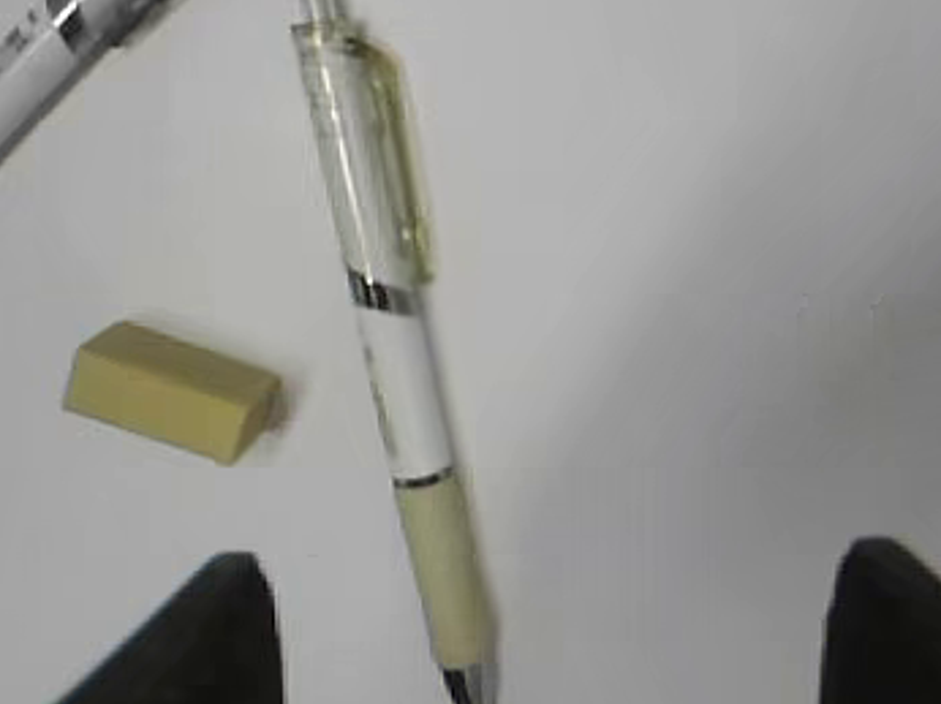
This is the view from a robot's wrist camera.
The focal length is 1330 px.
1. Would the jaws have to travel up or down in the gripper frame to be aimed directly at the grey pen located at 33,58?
up
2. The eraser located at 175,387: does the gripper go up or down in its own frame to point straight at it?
down
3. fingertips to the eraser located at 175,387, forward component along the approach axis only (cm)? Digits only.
11.3
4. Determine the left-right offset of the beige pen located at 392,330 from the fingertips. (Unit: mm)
left by 27
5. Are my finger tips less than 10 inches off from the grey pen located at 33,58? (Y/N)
Y
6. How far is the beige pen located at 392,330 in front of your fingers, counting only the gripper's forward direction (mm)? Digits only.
122
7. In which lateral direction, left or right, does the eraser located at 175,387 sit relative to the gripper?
left
